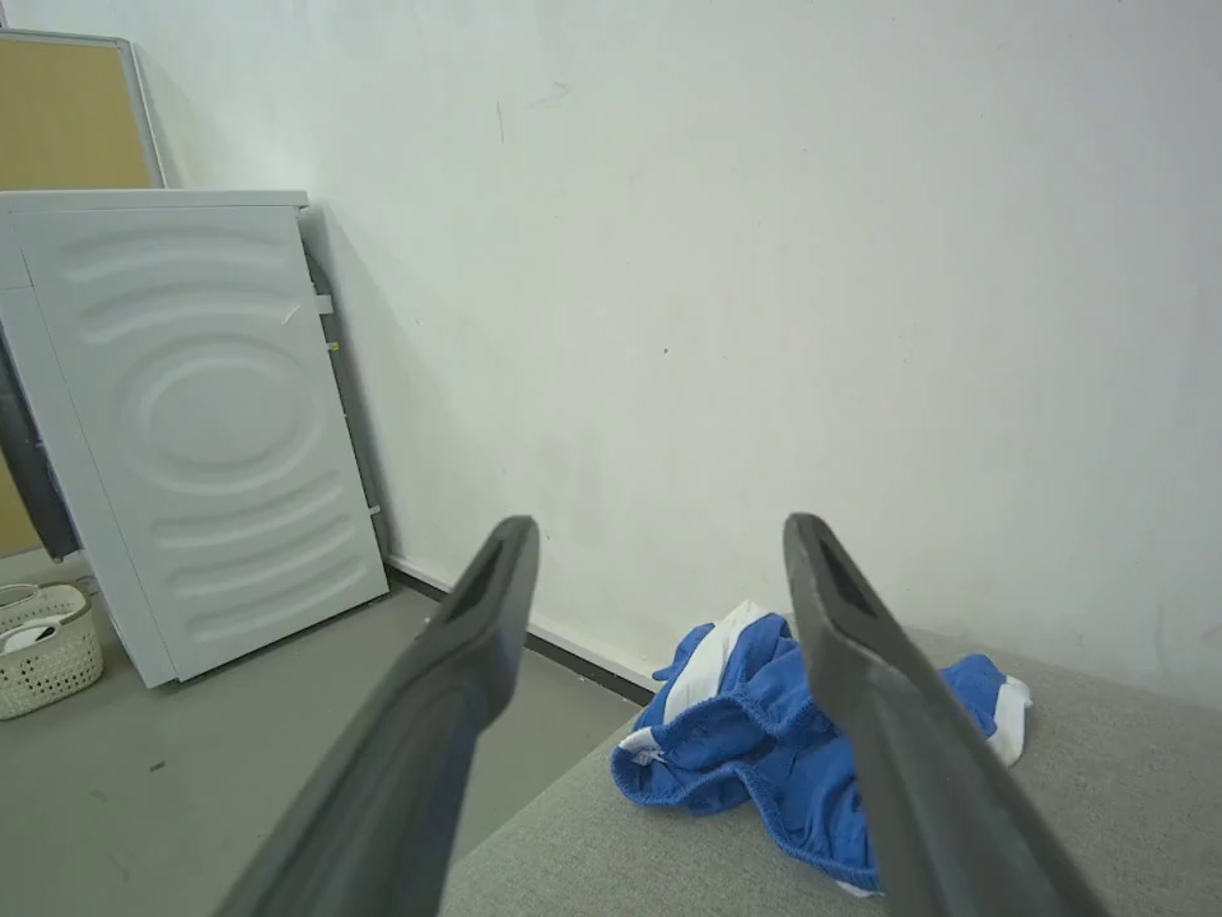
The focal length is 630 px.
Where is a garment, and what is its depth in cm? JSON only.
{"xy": [750, 738], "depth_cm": 34.3}
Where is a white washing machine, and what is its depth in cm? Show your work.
Position in the image: (178, 434)
Endpoints: (122, 190), (295, 631)
Size in the image = sqrt((295 - 122)^2 + (631 - 190)^2) = 474 px
Physical size ≈ 77.7 cm
Distance from the camera = focal length * physical size / size in the image = 630 * 77.7 / 474 = 103.3 cm
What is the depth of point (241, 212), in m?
1.01
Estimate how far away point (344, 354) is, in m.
1.23
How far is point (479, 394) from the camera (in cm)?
98.0
